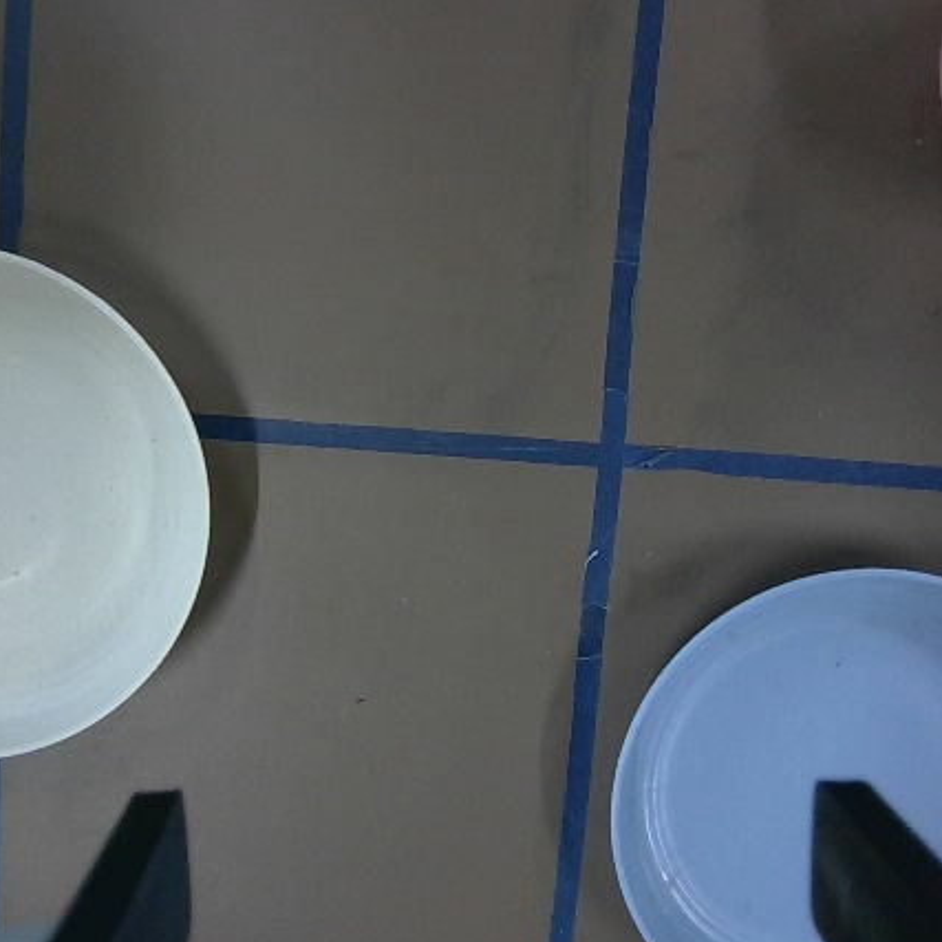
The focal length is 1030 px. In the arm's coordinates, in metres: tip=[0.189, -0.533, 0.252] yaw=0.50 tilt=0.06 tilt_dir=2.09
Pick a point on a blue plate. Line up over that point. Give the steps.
Blue plate: pixel (894, 680)
Spot straight below the gripper: (449, 548)
Error right in the image ≈ 0.185 m
Error up in the image ≈ -0.060 m
Image right, in the arm's axes = (cos(yaw), sin(yaw)) = (cos(0.50), sin(0.50)) = (0.878, 0.479)
Image up, in the arm's axes = (-sin(yaw), cos(yaw)) = (-0.479, 0.878)
Move = error right * image right + error up * image up = 0.185 * (0.878, 0.479) + (-0.060) * (-0.479, 0.878) = (0.191, 0.036) m
Target = tip + move = (0.189, -0.533) + (0.191, 0.036) = (0.380, -0.497) m
Length of the move = sqrt(0.191^2 + 0.036^2) = 0.194 m
Already lined up (within 0.02 m)? 0.194 >= 0.02, so no
